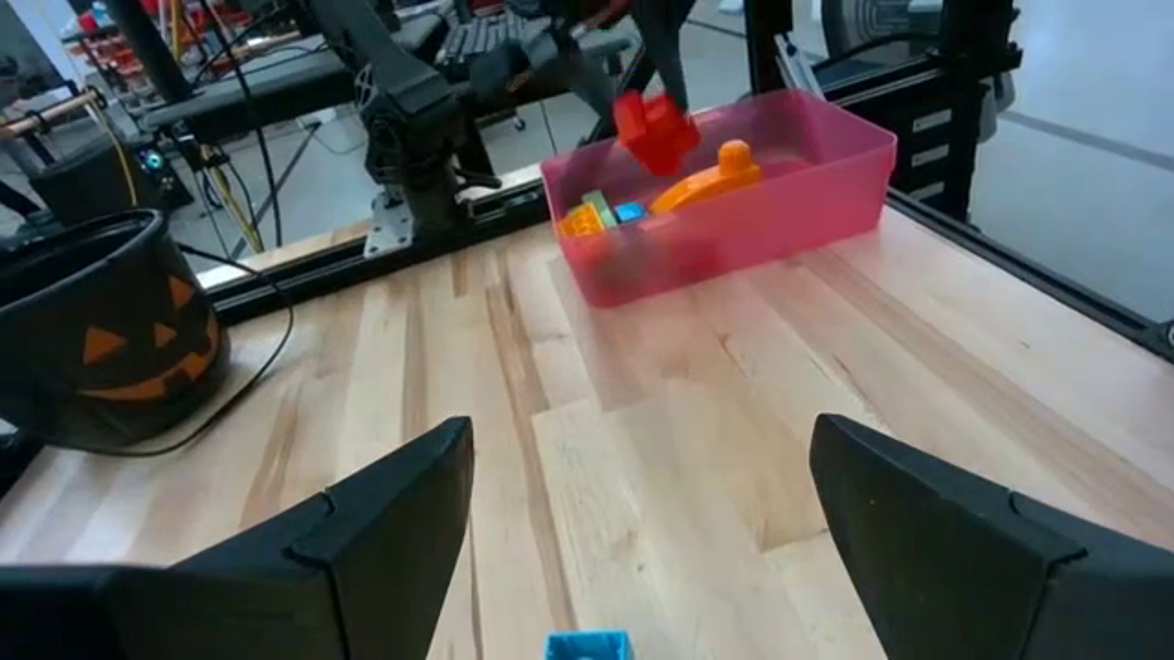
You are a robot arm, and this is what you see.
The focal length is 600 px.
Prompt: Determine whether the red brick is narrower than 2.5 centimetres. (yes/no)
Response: no

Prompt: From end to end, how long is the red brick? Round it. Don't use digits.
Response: six centimetres

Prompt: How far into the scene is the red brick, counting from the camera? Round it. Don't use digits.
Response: thirty-eight centimetres

